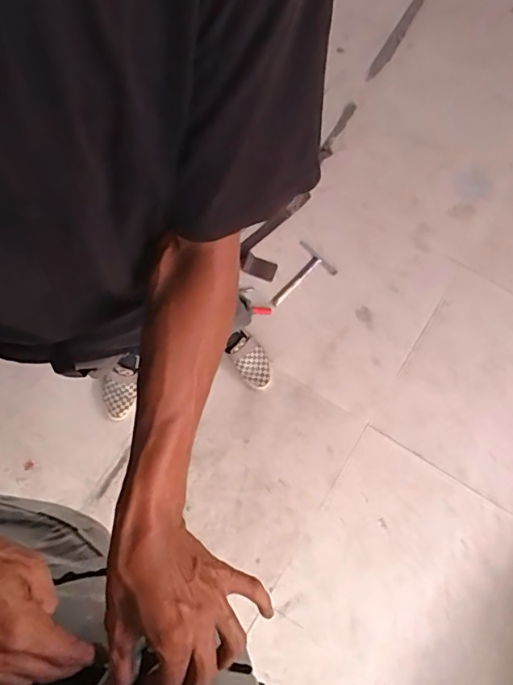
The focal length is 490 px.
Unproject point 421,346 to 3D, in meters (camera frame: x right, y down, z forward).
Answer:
(0.493, 0.013, 1.460)

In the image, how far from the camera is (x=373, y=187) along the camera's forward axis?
61.36 inches

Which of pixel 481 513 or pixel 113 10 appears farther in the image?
pixel 481 513

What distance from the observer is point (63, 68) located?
21.5 cm

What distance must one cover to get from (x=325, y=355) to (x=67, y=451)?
2.599 feet

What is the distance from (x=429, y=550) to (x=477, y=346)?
0.600 metres

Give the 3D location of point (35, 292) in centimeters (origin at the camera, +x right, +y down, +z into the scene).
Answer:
(-17.4, -4.0, 38.4)

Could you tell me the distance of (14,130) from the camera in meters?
0.238

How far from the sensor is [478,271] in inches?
57.80

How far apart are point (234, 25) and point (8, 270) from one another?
0.739ft

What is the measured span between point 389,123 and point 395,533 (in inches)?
49.33

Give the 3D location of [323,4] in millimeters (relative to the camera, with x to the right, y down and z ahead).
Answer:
(36, -184, 266)

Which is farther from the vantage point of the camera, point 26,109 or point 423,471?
point 423,471

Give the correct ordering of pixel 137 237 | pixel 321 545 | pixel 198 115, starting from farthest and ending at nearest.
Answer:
pixel 321 545
pixel 137 237
pixel 198 115

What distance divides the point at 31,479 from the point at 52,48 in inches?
53.88

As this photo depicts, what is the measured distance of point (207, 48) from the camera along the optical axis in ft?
0.768

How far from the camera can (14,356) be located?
0.642 metres

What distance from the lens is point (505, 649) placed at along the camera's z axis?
4.356 feet

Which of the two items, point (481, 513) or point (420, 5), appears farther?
point (420, 5)

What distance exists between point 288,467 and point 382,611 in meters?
0.459

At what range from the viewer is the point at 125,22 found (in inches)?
8.25

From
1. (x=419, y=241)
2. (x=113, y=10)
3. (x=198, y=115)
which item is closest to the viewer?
(x=113, y=10)

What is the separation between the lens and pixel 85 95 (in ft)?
0.757
